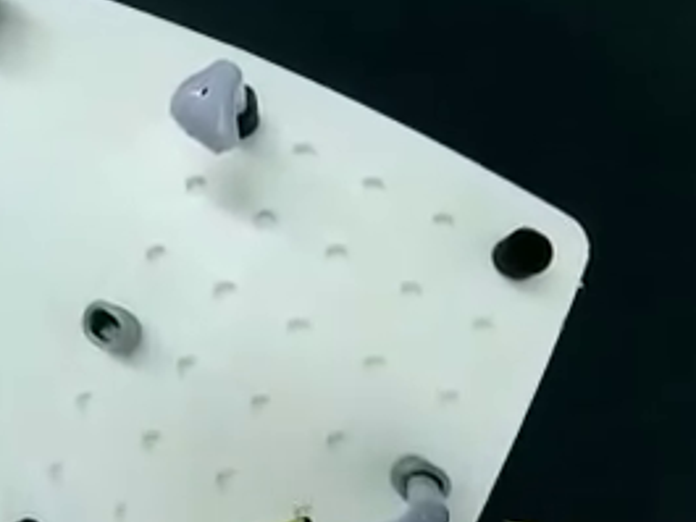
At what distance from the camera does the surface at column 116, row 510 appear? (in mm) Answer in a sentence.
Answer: The distance between the lens and the surface at column 116, row 510 is 118 millimetres.
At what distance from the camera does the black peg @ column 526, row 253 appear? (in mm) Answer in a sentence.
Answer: The distance between the lens and the black peg @ column 526, row 253 is 129 millimetres.
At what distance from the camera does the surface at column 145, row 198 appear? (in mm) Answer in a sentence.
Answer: The distance between the lens and the surface at column 145, row 198 is 134 millimetres.
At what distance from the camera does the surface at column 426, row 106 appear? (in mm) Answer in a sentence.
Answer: The distance between the lens and the surface at column 426, row 106 is 154 millimetres.
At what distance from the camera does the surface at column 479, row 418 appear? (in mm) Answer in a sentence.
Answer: The distance between the lens and the surface at column 479, row 418 is 130 millimetres.
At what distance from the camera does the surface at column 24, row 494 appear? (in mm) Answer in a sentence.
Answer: The distance between the lens and the surface at column 24, row 494 is 116 millimetres.
